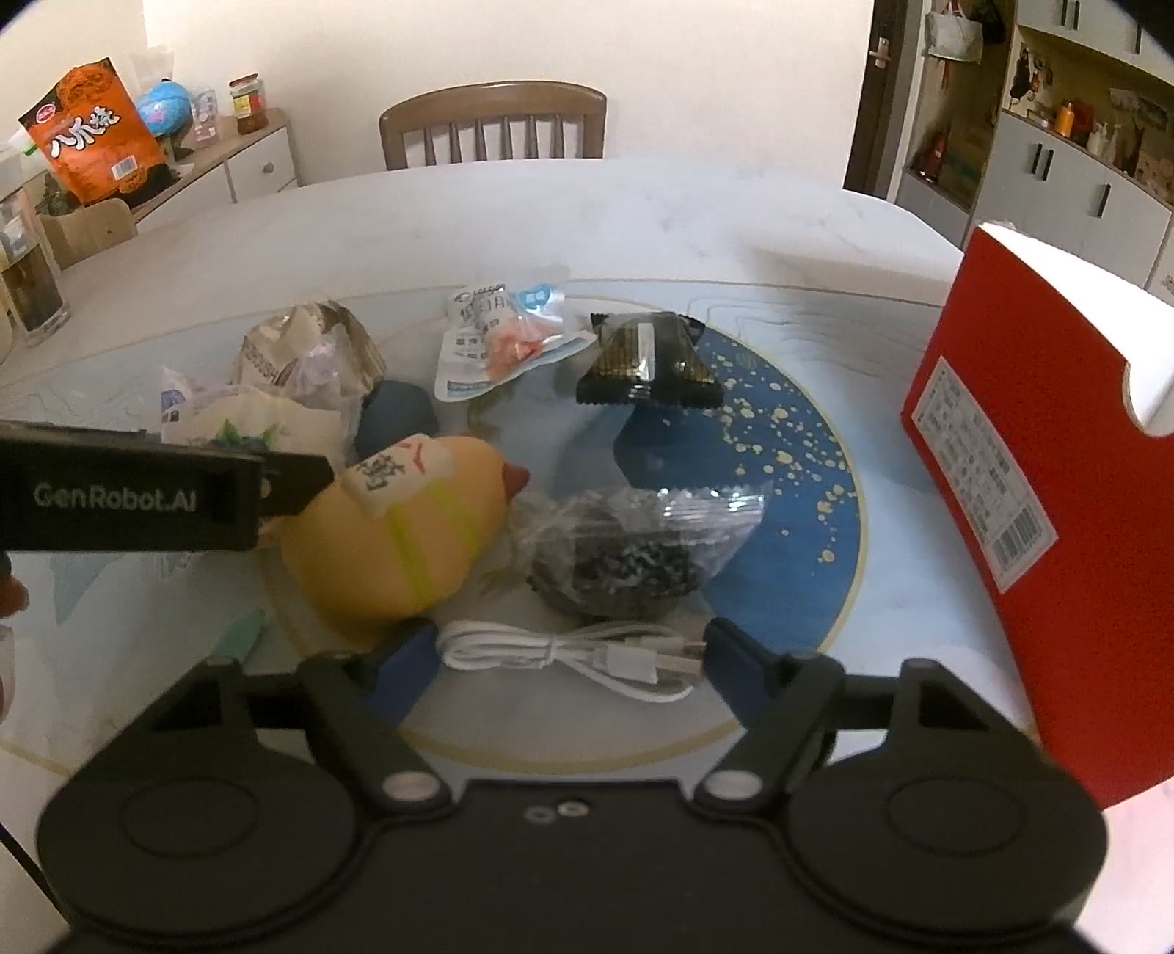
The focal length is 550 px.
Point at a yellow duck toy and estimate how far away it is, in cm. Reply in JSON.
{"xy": [412, 522], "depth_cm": 13.8}
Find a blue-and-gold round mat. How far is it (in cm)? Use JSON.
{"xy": [793, 470], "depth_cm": 21.2}
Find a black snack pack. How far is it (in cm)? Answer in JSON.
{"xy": [646, 360], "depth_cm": 20.6}
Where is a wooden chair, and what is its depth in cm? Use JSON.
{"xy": [493, 102], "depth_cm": 86.5}
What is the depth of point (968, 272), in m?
0.166
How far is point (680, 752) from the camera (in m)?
0.141
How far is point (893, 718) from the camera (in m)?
0.066
